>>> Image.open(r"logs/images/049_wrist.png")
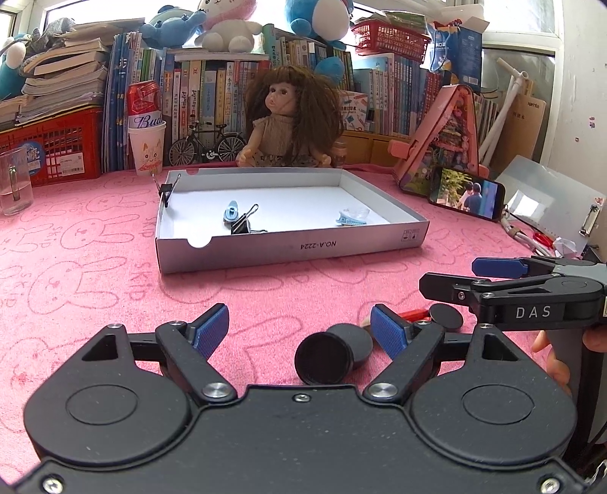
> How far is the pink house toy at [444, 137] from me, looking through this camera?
~48.4 centimeters
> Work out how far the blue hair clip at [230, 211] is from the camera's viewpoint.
~32.2 centimeters
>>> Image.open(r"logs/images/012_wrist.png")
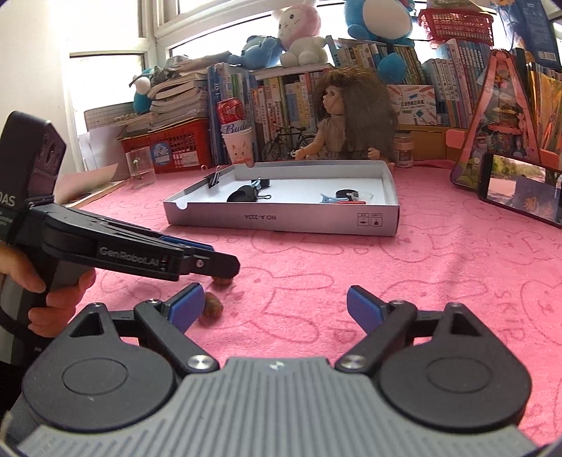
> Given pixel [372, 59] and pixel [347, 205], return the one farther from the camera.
Pixel [372, 59]
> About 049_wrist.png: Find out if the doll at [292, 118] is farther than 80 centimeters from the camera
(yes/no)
No
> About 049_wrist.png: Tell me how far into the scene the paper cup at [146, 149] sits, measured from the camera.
~44.0 centimeters
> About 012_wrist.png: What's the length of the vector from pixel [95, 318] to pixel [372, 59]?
~70.5 centimeters
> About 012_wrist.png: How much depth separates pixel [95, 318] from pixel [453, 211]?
~22.3 centimeters
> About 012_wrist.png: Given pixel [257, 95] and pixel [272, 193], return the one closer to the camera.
Pixel [272, 193]
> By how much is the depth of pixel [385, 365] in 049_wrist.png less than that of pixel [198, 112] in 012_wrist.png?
47.6 centimeters
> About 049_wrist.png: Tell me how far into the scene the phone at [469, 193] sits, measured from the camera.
~47.5 centimeters
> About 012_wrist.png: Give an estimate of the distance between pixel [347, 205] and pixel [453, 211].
~17.0 centimeters
